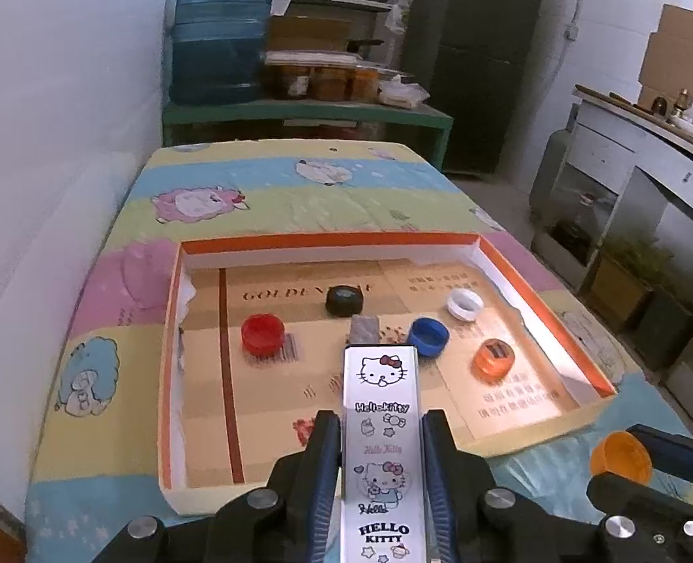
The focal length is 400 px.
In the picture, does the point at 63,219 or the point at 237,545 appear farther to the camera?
the point at 63,219

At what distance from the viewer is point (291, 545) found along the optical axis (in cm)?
6.6

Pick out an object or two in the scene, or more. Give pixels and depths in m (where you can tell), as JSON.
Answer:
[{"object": "long white Hello Kitty box", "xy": [384, 450], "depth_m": 0.111}, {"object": "orange-rimmed cardboard tray", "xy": [543, 320], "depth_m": 0.314}, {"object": "water jug", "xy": [221, 40]}]

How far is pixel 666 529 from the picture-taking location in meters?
0.084

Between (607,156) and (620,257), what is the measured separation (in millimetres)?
372

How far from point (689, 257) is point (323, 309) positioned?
1.511m

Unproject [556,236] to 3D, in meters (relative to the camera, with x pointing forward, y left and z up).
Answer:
(1.514, -0.877, 0.207)

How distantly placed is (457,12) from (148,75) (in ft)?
5.497

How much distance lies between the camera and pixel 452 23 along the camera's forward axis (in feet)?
5.521

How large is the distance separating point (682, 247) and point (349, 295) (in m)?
1.512

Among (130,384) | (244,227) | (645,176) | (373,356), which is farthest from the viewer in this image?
(645,176)

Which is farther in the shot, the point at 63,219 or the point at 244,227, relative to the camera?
the point at 244,227

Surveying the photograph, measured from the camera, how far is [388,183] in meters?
0.581

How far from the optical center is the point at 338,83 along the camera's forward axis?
103.5 centimetres

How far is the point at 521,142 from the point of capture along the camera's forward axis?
2185 mm

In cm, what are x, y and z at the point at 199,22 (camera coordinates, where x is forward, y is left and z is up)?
(80.3, 38.0, 65.6)

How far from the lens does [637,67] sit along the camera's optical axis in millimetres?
1347

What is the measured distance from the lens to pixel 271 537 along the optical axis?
0.221 feet
